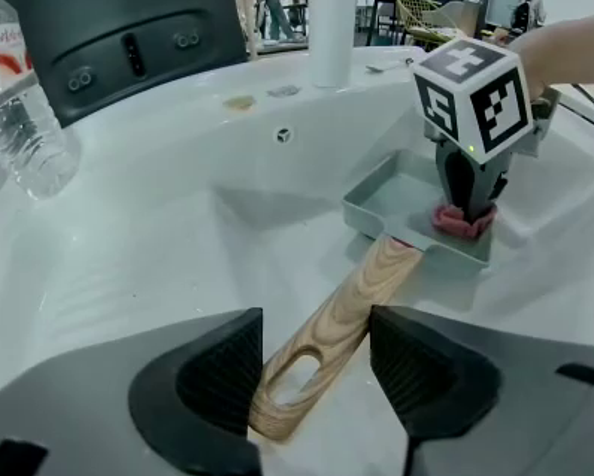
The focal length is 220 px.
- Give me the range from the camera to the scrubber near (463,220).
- 9.0 inches
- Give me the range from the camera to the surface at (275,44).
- 32.8 inches
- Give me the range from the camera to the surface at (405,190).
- 12.2 inches
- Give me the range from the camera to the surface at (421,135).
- 12.6 inches
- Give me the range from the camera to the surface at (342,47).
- 7.9 inches
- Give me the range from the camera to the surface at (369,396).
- 6.8 inches
